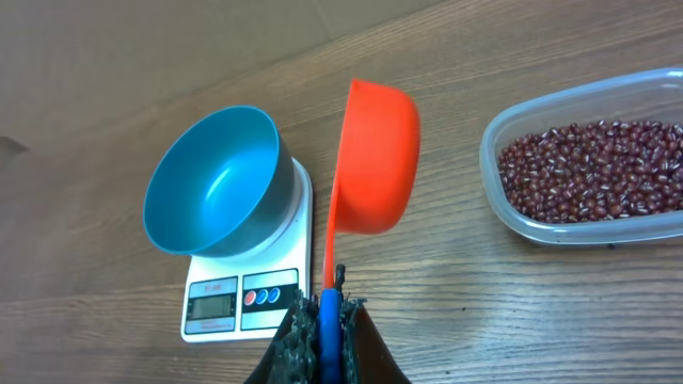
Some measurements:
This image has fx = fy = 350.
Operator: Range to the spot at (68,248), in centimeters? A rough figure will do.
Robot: 56 centimeters
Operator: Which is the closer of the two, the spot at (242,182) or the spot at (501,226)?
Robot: The spot at (501,226)
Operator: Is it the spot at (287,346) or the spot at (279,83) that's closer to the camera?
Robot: The spot at (287,346)
